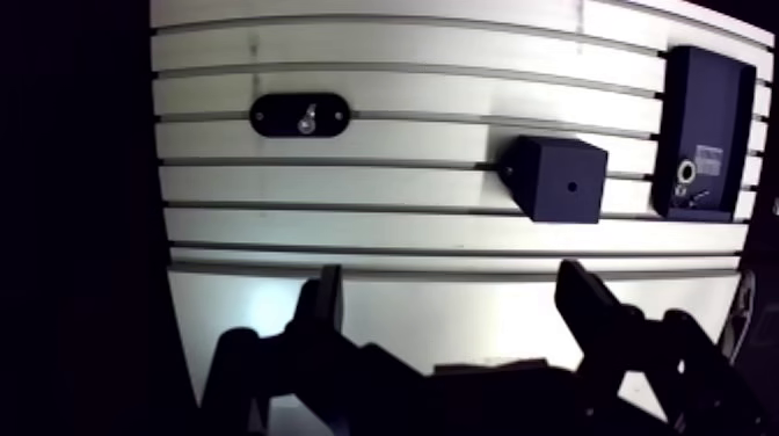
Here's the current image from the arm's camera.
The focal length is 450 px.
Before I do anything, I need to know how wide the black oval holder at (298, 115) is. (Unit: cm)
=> About 4.5 cm.
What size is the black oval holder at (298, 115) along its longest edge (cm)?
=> It measures roughly 10.7 cm.
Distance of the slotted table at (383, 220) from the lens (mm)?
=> Around 487 mm.
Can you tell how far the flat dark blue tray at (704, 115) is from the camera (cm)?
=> 42.6 cm or so.
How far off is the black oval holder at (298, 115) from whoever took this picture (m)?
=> 0.436 m, roughly.
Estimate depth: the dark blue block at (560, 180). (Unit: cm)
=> It's 39.5 cm away.
